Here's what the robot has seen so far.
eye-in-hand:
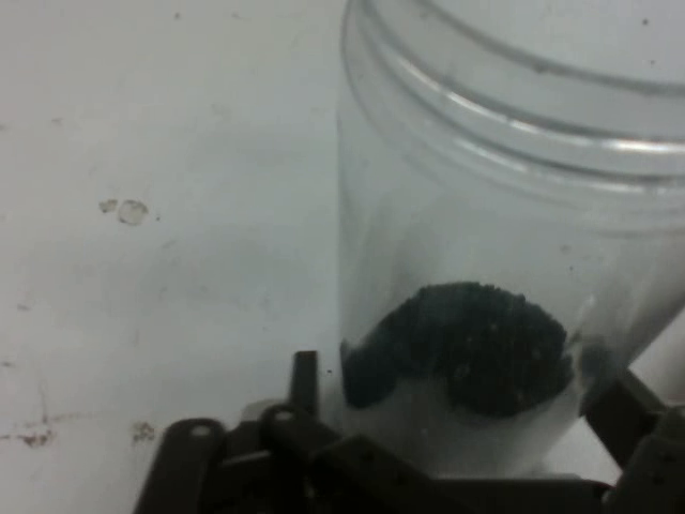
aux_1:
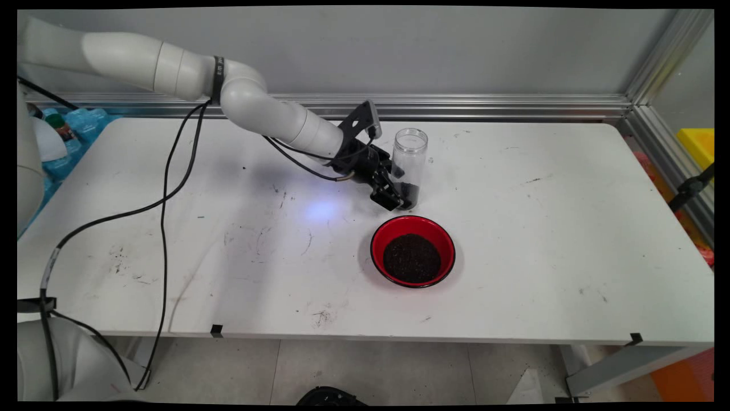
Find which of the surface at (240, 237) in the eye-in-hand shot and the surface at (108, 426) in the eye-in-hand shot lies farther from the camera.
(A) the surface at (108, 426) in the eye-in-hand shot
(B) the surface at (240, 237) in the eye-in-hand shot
B

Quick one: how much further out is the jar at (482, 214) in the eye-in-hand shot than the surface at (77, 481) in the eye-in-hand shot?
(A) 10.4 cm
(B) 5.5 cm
B

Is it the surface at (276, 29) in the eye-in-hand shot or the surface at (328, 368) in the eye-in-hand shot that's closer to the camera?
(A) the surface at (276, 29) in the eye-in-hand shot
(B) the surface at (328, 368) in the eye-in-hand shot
B

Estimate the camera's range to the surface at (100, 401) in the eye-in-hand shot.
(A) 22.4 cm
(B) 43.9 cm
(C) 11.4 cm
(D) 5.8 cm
A

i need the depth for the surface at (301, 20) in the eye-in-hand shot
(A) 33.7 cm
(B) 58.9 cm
A

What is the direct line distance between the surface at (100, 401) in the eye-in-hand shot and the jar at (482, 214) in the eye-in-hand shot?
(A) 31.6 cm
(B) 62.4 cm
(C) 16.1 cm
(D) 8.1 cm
C

